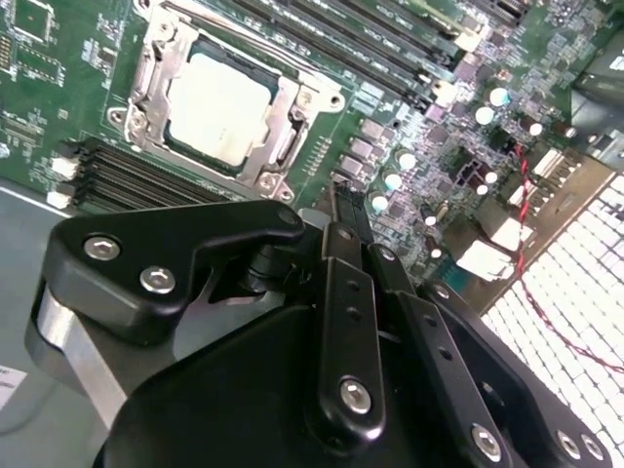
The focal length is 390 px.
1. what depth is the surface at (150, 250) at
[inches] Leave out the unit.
3.0
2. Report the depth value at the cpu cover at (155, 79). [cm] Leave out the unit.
17.6
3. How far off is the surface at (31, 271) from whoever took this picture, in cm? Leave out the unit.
17.7
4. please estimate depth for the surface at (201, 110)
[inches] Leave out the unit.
7.1
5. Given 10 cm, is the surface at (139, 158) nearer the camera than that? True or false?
False
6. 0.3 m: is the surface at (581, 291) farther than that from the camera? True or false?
False
